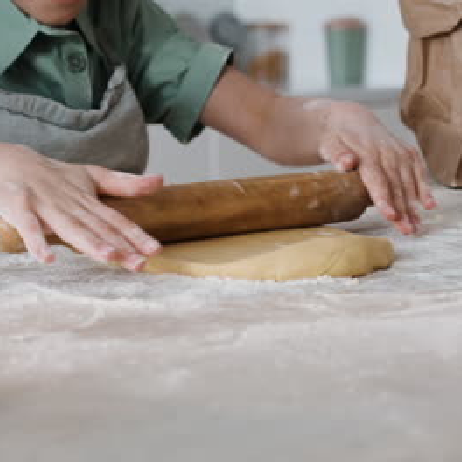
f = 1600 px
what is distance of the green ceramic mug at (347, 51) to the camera In this image, the depth of the green ceramic mug at (347, 51) is roughly 2.97 meters.
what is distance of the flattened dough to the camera In this image, the depth of the flattened dough is roughly 1.36 meters.
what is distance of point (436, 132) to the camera In this image, the depth of point (436, 132) is roughly 1.78 meters.
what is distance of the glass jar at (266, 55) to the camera In this image, the depth of the glass jar at (266, 55) is roughly 3.01 meters.
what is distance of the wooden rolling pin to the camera In this image, the depth of the wooden rolling pin is roughly 1.46 meters.
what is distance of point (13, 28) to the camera In this image, the depth of point (13, 28) is roughly 1.68 meters.
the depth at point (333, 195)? The camera is separated from point (333, 195) by 1.52 meters.
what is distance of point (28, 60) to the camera From the viewpoint of this photo, point (28, 60) is 1.71 meters away.
